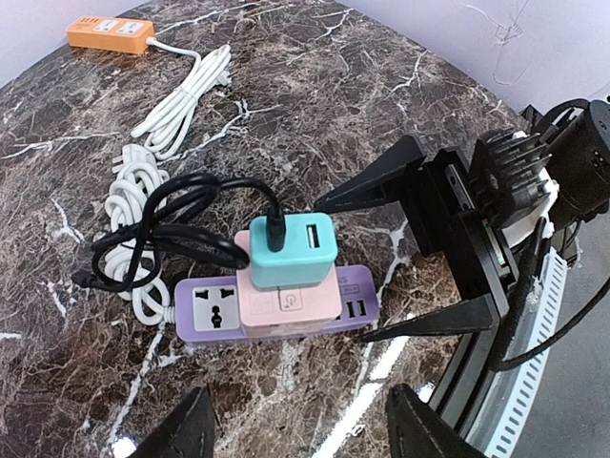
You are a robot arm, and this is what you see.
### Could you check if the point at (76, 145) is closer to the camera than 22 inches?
yes

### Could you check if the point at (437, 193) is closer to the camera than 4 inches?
no

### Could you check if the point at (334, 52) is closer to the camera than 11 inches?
no

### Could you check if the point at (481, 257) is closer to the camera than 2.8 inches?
no

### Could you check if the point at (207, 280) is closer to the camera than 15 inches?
yes

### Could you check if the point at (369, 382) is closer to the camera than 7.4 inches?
no

